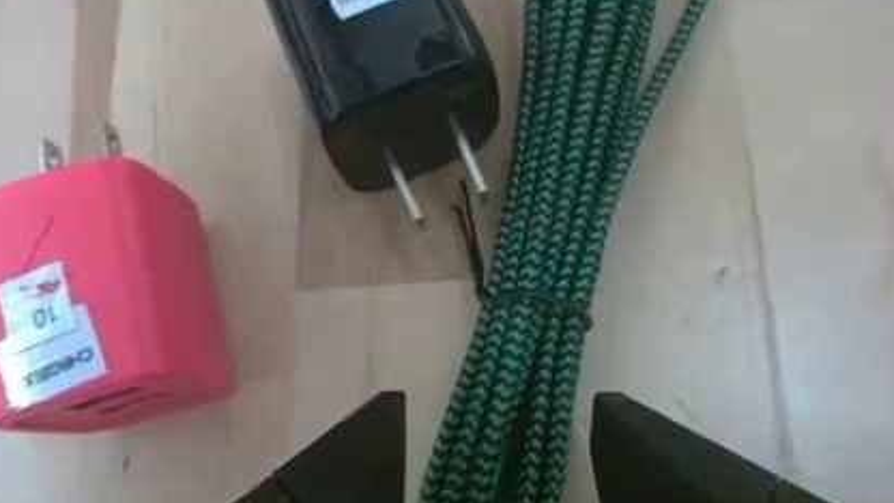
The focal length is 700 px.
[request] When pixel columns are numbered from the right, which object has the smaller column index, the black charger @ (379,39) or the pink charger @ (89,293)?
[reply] The black charger
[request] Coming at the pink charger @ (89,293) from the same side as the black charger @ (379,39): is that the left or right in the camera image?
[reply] Right
